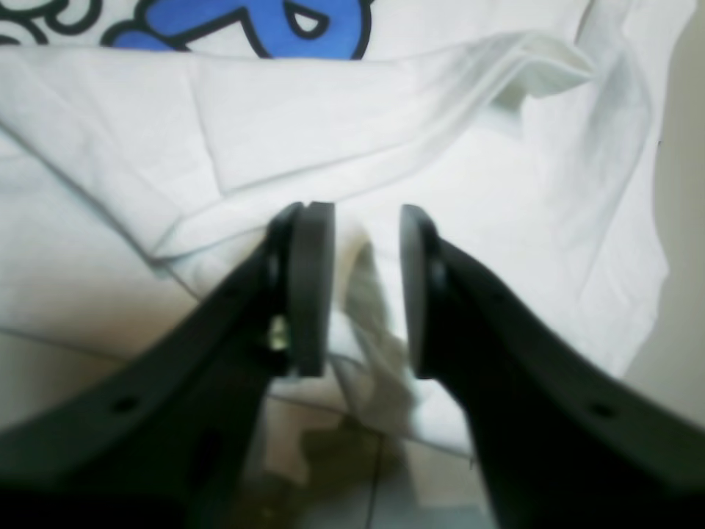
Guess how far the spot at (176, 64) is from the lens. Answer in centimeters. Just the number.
13.3
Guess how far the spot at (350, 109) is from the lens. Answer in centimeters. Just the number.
13.6
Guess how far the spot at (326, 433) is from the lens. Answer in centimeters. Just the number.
15.2
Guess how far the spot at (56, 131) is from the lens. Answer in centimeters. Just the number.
12.3
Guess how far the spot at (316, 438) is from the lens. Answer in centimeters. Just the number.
15.1
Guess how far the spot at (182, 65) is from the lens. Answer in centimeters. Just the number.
13.3
